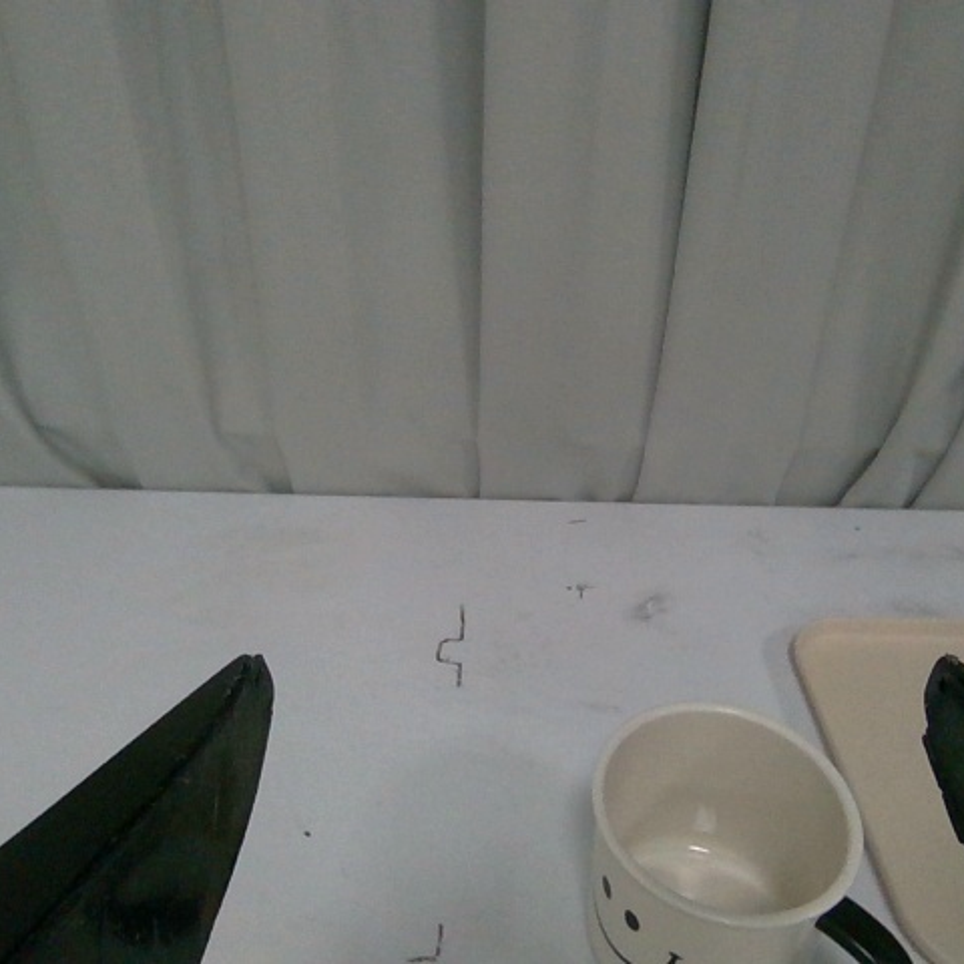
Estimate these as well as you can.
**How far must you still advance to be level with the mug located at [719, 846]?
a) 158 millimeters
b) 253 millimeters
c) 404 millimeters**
a

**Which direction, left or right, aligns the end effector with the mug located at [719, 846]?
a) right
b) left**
a

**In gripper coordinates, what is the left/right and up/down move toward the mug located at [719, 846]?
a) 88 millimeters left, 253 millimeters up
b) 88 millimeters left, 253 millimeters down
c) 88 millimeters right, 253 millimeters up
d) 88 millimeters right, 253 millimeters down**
d

